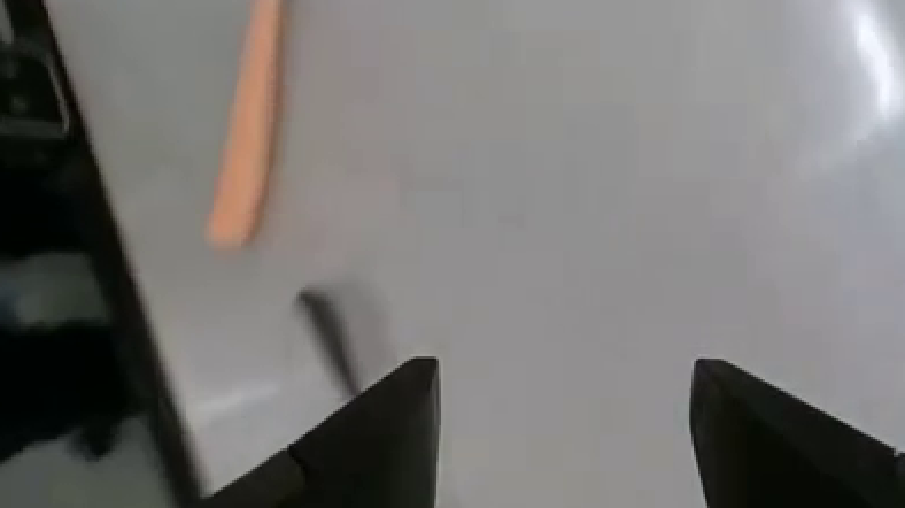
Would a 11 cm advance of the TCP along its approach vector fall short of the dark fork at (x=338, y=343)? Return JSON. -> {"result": true}
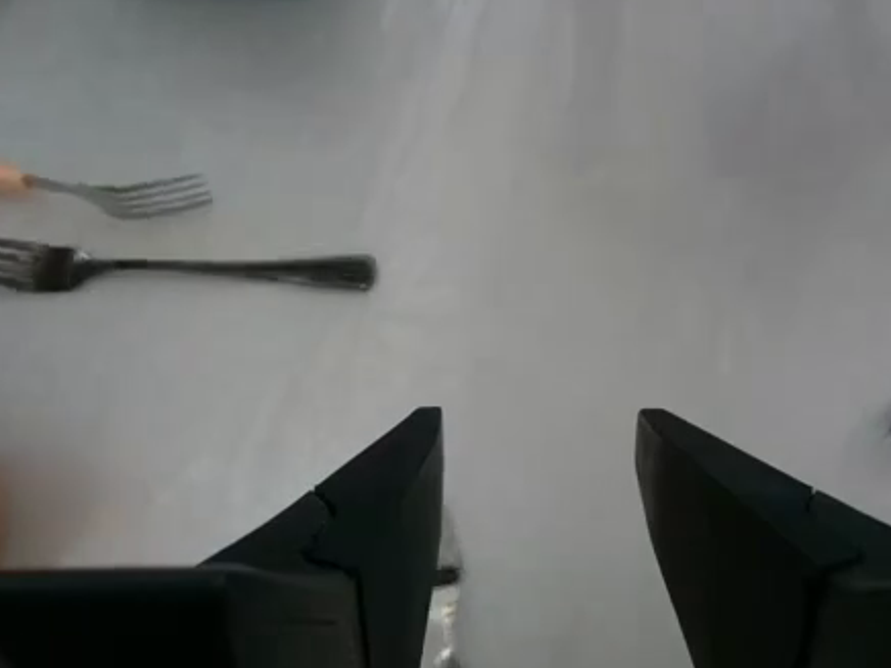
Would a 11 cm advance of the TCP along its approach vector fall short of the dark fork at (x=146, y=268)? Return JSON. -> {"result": true}
